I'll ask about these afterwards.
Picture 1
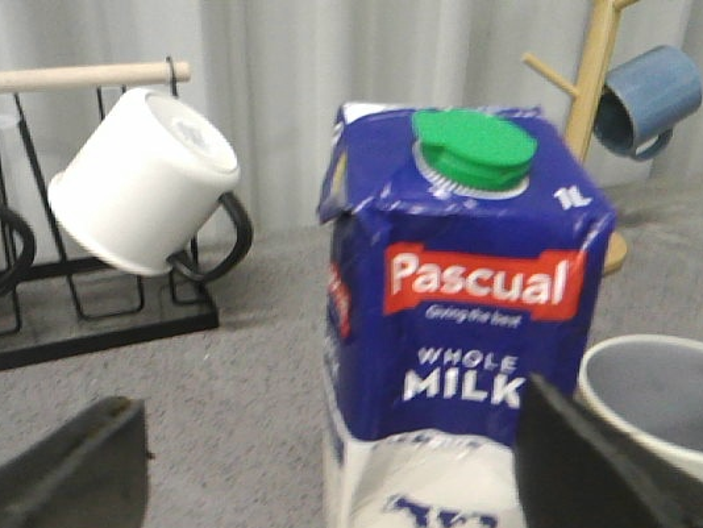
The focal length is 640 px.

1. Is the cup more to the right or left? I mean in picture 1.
Left
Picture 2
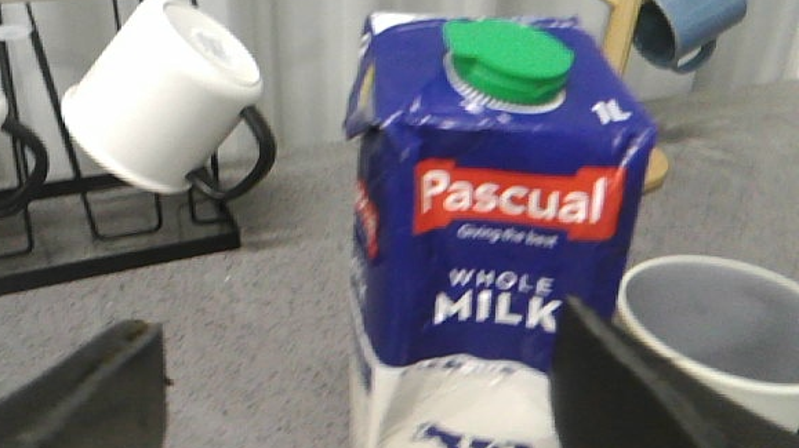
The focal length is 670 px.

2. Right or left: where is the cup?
Left
